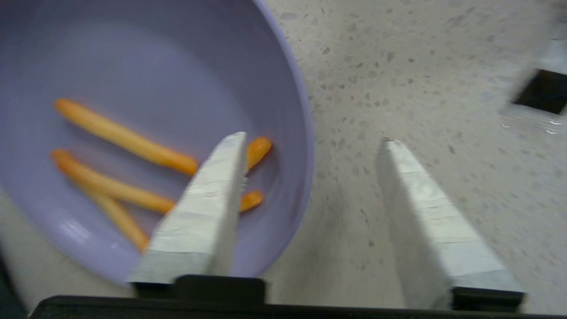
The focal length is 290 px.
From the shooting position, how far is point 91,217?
20.1 centimetres

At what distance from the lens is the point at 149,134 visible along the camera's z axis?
0.584ft

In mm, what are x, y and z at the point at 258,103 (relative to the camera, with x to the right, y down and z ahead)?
(-15, -31, 156)

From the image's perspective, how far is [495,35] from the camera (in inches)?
4.74

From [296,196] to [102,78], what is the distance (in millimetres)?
137

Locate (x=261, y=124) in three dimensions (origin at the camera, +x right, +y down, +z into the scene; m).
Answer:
(-0.013, -0.020, 0.160)

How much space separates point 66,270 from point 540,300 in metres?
0.338

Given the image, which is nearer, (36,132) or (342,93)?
(342,93)

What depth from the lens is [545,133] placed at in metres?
0.127

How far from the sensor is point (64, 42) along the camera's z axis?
0.166 metres

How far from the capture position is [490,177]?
13.6 cm

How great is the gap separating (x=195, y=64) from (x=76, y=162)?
0.110 metres

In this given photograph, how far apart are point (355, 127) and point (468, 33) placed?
0.062 m

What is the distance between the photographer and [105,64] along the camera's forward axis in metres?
0.168

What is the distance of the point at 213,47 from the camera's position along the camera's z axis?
15.1cm

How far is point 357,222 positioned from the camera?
0.537 ft

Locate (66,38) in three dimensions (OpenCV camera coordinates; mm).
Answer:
(-128, -71, 165)

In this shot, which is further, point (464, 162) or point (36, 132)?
point (36, 132)

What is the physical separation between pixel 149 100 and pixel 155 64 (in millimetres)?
22

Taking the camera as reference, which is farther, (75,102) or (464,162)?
(75,102)

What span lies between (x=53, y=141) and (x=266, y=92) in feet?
0.502
